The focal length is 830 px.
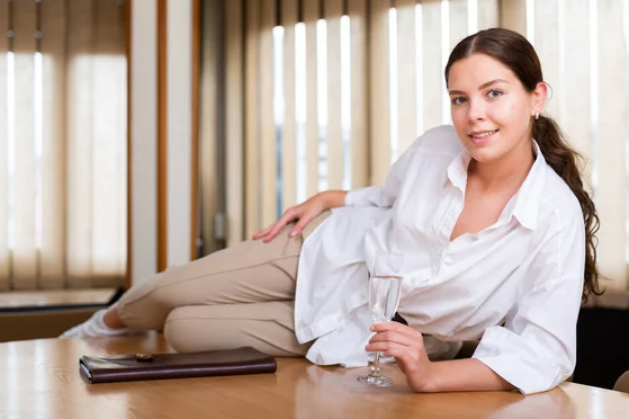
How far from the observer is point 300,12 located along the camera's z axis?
4278 mm

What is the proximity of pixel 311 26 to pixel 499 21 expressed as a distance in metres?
1.08

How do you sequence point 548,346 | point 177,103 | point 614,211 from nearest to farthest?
point 548,346
point 614,211
point 177,103

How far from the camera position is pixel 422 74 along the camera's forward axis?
3.76 metres

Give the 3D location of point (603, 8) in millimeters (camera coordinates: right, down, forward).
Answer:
(1116, -775, 3186)

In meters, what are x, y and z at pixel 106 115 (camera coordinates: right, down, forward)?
(-1.14, -0.52, 4.54)

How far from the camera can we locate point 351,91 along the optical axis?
4035mm

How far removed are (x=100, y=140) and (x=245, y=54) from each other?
92cm

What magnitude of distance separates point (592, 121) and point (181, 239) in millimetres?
2102

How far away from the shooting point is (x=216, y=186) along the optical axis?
15.1 feet

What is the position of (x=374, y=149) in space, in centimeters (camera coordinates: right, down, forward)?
(28, -29, 393)

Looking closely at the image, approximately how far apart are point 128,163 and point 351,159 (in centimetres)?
119

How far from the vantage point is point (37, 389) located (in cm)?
175

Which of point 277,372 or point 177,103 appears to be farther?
point 177,103

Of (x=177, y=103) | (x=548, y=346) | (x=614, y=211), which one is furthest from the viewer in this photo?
(x=177, y=103)

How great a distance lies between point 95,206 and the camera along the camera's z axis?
4.52 meters

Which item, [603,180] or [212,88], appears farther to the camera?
[212,88]

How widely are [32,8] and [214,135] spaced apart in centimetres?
119

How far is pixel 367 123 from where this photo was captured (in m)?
3.99

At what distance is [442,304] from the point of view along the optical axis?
196 cm

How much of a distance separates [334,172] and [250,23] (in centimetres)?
100

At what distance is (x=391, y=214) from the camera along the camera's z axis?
2259 mm

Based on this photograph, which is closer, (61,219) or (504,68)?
(504,68)
